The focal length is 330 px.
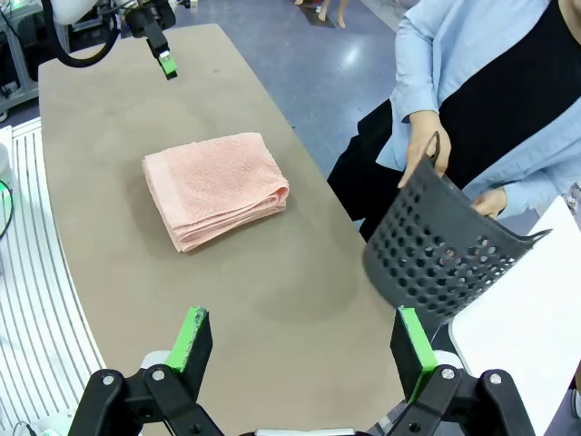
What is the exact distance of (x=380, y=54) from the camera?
109.72 inches

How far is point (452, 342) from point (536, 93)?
0.615 m

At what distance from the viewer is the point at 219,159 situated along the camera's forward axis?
0.631 metres

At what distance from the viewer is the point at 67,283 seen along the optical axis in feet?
2.035

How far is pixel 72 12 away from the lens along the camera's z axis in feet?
1.362

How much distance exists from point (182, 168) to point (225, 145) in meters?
0.107

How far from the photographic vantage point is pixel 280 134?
793mm

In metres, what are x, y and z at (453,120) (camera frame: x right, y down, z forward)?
(0.327, -0.211, 0.591)

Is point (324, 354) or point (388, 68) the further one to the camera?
point (388, 68)

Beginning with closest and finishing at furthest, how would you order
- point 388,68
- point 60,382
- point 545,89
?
point 545,89
point 60,382
point 388,68

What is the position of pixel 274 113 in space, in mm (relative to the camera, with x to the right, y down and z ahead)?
(-46, -287, 819)

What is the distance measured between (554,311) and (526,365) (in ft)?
0.923

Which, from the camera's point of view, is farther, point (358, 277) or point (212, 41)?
point (212, 41)

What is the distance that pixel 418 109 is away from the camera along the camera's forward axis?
0.571 meters

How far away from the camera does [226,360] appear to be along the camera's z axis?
538mm

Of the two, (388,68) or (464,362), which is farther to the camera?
(388,68)

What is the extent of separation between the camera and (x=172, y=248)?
0.594m

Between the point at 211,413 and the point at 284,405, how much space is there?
0.435 ft

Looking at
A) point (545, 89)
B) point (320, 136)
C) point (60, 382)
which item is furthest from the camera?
point (320, 136)

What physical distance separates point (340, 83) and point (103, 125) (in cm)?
209.2

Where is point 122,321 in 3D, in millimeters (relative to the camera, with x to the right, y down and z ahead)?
(-301, 171, 509)

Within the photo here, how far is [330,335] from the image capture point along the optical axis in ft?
2.012

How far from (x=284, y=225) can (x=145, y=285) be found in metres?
0.305
